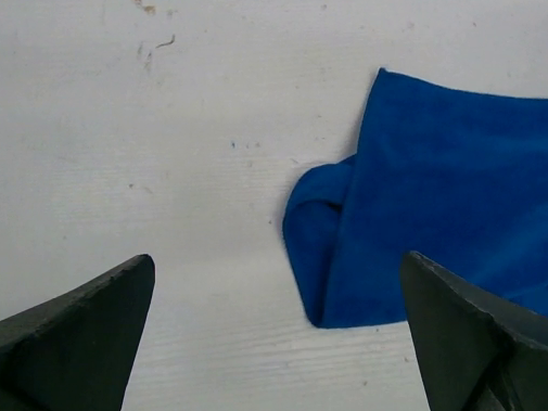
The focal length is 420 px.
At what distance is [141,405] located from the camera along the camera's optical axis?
0.294 metres

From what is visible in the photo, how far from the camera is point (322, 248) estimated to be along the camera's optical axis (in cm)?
30.6

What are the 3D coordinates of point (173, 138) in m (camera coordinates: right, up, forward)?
(-0.072, 0.049, 0.308)

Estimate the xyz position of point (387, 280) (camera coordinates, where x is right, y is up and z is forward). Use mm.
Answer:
(85, -56, 313)

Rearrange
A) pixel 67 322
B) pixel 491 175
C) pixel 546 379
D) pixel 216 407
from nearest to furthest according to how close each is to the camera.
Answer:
1. pixel 546 379
2. pixel 67 322
3. pixel 216 407
4. pixel 491 175

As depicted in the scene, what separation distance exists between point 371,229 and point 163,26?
0.216 metres

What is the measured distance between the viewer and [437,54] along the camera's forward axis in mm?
339

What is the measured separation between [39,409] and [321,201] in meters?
0.240

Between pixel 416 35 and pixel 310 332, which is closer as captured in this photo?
pixel 310 332

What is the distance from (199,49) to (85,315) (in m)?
0.257

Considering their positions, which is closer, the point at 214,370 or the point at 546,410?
the point at 546,410

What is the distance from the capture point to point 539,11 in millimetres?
355

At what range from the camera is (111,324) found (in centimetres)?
11.6

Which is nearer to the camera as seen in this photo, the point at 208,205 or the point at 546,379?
the point at 546,379

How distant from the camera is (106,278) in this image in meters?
0.119

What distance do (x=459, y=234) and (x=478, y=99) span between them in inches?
4.56

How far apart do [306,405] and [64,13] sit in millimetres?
330

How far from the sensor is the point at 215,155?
0.311 meters

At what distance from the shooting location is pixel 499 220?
1.081ft

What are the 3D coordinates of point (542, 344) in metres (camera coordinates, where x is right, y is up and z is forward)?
(0.045, -0.024, 0.069)

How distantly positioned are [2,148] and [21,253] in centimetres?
7.2

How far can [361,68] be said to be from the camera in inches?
12.99

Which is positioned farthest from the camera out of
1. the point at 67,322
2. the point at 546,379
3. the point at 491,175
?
the point at 491,175
